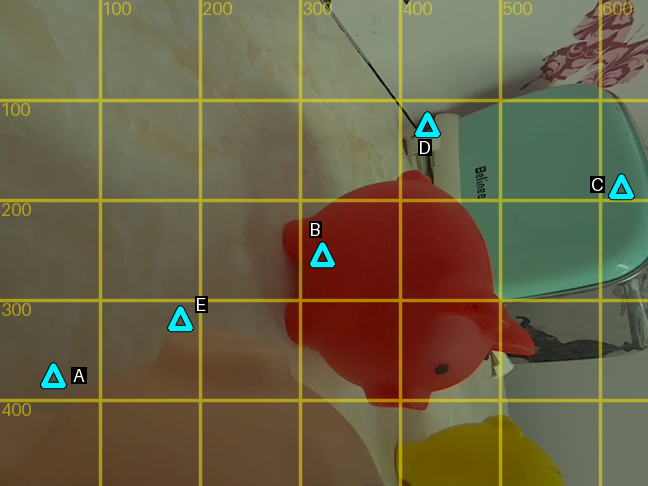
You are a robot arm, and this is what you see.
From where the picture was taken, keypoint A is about 149 mm away.
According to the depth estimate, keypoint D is 719 mm from the camera.
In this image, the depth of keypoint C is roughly 532 mm.
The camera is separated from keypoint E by 211 mm.
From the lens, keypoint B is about 283 mm away.
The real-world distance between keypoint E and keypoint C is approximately 462 mm.
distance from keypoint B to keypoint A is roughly 164 mm
